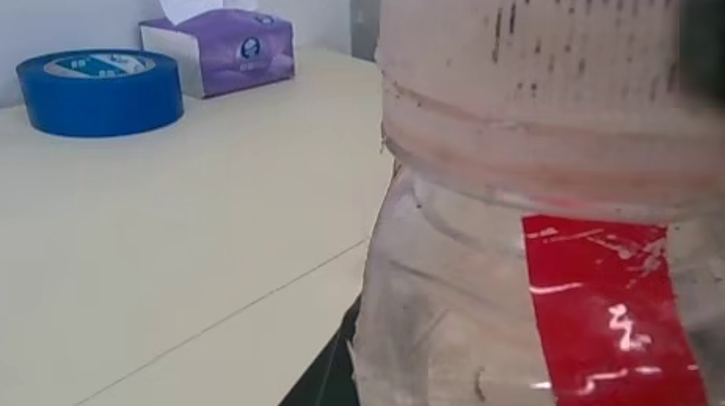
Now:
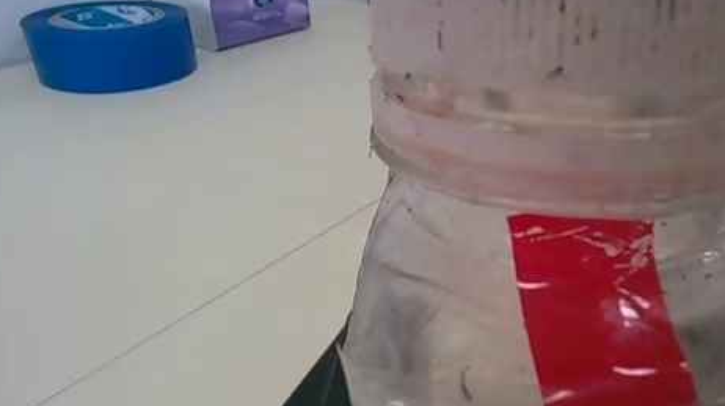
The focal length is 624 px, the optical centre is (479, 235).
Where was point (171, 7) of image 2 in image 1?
[162, 57]
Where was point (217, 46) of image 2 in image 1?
[203, 94]
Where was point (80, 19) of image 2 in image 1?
[74, 66]
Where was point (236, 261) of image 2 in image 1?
[216, 301]
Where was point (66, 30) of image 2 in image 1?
[61, 77]
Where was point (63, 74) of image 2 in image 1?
[55, 118]
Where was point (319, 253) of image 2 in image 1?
[294, 295]
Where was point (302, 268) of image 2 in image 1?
[277, 309]
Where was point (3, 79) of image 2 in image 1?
out of view
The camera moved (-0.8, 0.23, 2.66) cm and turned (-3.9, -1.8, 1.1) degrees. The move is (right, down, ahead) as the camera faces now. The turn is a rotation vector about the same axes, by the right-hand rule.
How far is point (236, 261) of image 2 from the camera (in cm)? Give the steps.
In image 1: (216, 301)
Lens distortion: small
Without the rotation = (216, 301) rotated by (3.9, 1.8, -1.1) degrees = (241, 262)
Shift in x = 241 - 236 = 5 px, too small to triangulate
Depth ≈ 28.8 cm
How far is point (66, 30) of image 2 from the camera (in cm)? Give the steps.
In image 1: (61, 77)
Lens distortion: too large to triangulate
Depth ≈ 45.8 cm
